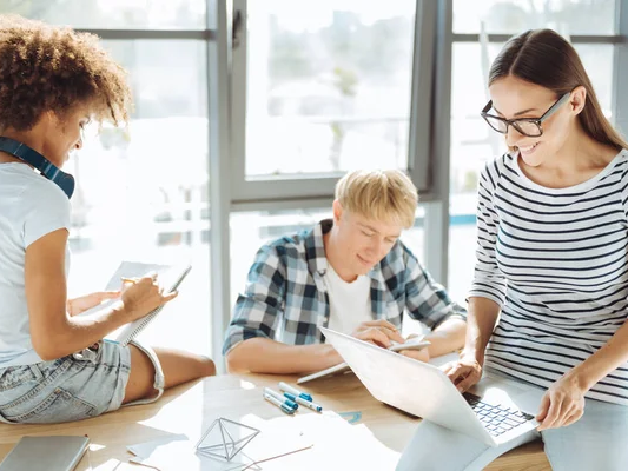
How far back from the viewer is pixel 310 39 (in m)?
3.17

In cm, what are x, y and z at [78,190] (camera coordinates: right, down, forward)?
(-85, -16, 310)

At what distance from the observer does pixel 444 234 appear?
136 inches

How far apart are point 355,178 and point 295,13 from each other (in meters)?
1.15

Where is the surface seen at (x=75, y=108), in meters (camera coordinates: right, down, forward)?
(-0.48, -0.26, 1.73)

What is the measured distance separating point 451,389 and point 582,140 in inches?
24.6

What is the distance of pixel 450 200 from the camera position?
11.4ft

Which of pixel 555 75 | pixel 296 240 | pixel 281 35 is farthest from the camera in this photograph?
pixel 281 35

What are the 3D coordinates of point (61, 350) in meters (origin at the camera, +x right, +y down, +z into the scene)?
(-0.48, 0.22, 1.63)

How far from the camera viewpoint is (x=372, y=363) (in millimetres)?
1601

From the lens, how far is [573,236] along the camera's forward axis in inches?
67.1

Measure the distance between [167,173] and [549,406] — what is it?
2.01 m

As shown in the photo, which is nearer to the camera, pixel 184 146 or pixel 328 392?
pixel 328 392

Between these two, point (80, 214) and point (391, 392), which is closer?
point (391, 392)

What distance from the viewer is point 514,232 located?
1.79 m

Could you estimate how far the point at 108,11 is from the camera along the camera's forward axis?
2.92 m

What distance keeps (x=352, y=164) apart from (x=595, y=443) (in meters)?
2.01

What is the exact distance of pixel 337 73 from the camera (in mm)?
3240

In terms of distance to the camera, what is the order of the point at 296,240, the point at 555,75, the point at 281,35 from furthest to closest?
1. the point at 281,35
2. the point at 296,240
3. the point at 555,75

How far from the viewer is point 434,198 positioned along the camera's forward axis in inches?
135

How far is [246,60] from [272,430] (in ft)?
5.73

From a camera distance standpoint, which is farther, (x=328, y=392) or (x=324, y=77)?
(x=324, y=77)

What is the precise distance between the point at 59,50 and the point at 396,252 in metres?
1.07
